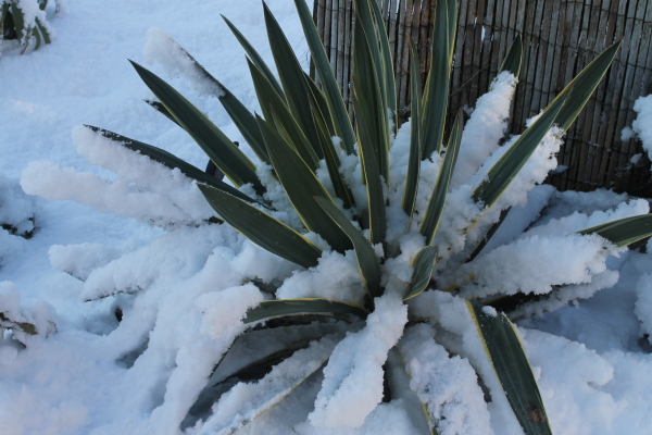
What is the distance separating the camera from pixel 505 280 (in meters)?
0.94

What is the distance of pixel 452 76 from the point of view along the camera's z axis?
64.9 inches

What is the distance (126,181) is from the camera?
109 cm

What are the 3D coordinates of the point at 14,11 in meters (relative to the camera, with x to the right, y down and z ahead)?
(-2.00, -1.32, 3.13)

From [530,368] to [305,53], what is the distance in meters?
2.17

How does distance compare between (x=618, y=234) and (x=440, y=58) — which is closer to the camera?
(x=618, y=234)

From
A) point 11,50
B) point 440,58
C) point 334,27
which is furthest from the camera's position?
point 11,50

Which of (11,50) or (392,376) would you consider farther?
(11,50)

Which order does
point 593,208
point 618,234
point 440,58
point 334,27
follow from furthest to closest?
point 334,27, point 593,208, point 440,58, point 618,234

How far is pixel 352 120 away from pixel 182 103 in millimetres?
835

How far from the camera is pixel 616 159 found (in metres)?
1.46

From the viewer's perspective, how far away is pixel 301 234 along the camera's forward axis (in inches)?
37.7

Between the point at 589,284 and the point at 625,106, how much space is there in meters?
0.69

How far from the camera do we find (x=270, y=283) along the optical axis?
0.98 meters

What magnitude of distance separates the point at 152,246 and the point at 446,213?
2.20 ft

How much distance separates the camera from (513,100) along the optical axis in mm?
1571

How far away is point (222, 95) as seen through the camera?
4.05 feet

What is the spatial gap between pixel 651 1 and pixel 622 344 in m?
0.90

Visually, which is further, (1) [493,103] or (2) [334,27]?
(2) [334,27]

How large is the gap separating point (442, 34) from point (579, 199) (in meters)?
0.73

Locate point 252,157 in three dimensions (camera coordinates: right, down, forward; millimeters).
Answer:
(-335, -276, 2227)

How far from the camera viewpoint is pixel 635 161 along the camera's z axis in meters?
1.42

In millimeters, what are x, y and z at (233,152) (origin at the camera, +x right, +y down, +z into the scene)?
(-222, -155, 1167)
